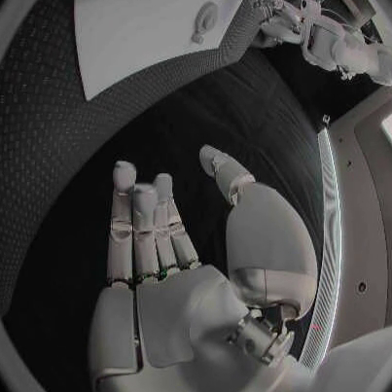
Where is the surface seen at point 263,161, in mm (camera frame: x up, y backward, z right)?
(233, -992, 559)

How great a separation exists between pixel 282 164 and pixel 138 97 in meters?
1.289

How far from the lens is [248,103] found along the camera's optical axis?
112.2 centimetres

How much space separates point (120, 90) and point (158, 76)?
0.098m

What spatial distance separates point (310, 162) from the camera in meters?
1.367

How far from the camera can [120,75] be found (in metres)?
0.152

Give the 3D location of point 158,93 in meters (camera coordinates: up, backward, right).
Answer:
(0.204, -0.280, -0.097)

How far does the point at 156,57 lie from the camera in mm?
182

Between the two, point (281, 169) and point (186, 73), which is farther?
point (281, 169)

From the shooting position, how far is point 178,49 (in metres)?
0.207

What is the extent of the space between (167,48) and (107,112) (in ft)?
0.484

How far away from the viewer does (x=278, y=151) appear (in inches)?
43.76

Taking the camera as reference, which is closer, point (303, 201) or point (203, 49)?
point (203, 49)

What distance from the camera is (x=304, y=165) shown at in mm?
1271

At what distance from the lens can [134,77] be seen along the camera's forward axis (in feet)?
0.593

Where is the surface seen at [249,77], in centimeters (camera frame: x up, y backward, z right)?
(117.9, -128.2, 65.3)

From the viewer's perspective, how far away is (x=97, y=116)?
16.9 cm

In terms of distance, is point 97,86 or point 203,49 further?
point 203,49

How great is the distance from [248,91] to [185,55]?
1284mm

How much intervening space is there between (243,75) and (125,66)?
1.625 m

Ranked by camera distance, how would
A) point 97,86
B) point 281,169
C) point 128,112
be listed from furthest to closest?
point 281,169 → point 128,112 → point 97,86

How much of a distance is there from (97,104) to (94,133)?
0.171ft

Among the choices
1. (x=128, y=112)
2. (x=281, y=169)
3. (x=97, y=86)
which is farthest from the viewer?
(x=281, y=169)
